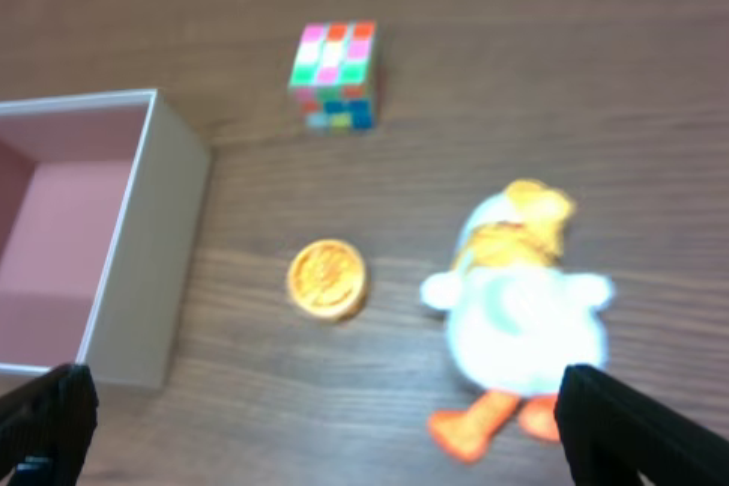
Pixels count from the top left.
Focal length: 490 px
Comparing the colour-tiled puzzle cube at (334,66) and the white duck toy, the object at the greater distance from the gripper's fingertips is the colour-tiled puzzle cube.
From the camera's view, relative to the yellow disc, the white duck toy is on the right.
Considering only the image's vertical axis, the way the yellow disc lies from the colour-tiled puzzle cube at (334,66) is down.
